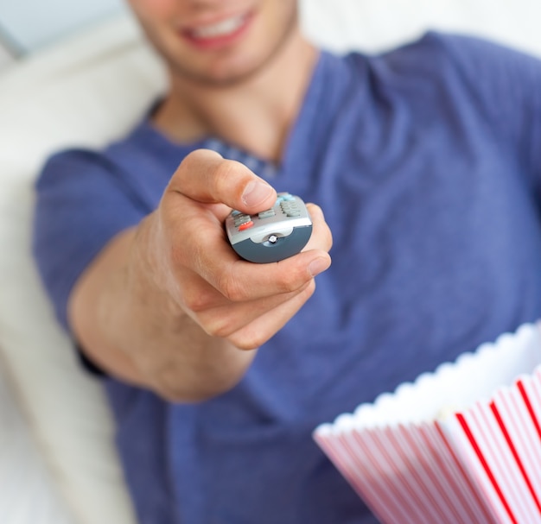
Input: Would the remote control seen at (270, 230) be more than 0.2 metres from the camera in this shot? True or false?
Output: true
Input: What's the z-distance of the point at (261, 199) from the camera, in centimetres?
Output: Approximately 61.1 centimetres.
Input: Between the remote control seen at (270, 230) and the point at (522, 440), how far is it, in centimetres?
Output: I get 22.9 centimetres.
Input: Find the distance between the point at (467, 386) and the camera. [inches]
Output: 29.9 inches or so.
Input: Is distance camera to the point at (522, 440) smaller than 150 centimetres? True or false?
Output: true
